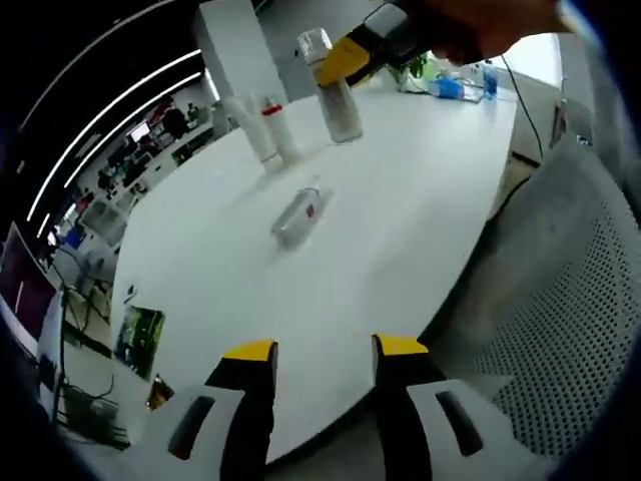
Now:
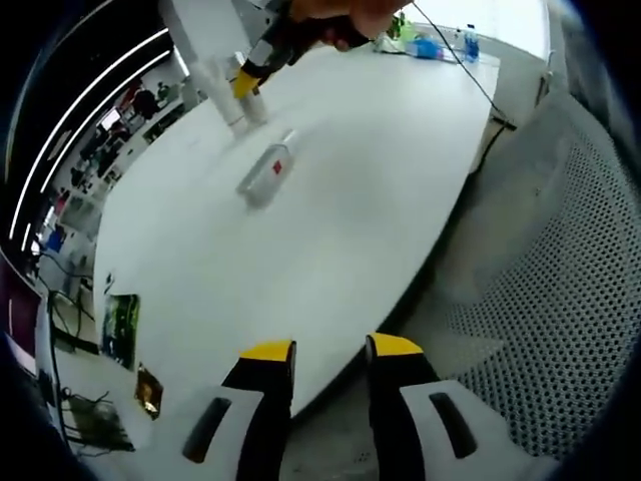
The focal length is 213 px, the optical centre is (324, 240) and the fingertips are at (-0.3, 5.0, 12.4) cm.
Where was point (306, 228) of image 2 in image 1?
[335, 273]
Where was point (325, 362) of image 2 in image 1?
[338, 395]
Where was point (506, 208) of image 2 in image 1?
[523, 252]
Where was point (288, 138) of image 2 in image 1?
[319, 183]
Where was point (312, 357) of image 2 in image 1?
[327, 390]
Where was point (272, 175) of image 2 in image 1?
[305, 218]
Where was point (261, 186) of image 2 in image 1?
[294, 228]
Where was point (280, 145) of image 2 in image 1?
[312, 189]
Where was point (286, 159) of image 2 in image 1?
[318, 204]
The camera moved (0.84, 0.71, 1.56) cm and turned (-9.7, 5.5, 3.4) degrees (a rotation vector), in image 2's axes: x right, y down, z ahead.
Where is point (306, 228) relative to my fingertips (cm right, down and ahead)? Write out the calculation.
In image 1: (335, 273)
Lens distortion: small
Corrected for the turn = (335, 273) rotated by (9.7, -5.5, -3.4) degrees = (315, 237)
Shift in x = 315 - 306 = 9 px, too small to triangulate
Depth ≈ 20.6 cm
Right of the camera = (x - centre x) · depth / focal length = (306 - 324) · 20.6 / 213 = -1.7 cm
Down from the camera = (y - centre y) · depth / focal length = (228 - 240) · 20.6 / 213 = -1.2 cm
Offset = (right, down, depth) - fingertips = (-1.7, -1.2, 20.6) - (-0.3, 5.0, 12.4) = (-1.4, -6.2, 8.2) cm
Between the fingers? no
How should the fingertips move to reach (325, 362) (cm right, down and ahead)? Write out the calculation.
In image 1: (338, 395)
Lens distortion: too large to triangulate
Depth ≈ 14.0 cm
Right of the camera ≈ 0.0 cm
Down from the camera ≈ 9.0 cm
Offset = (right, down, depth) - fingertips = (0.0, 9.0, 14.0) - (-0.3, 5.0, 12.4) = (0.3, 4.0, 1.6) cm
Between the fingers? no
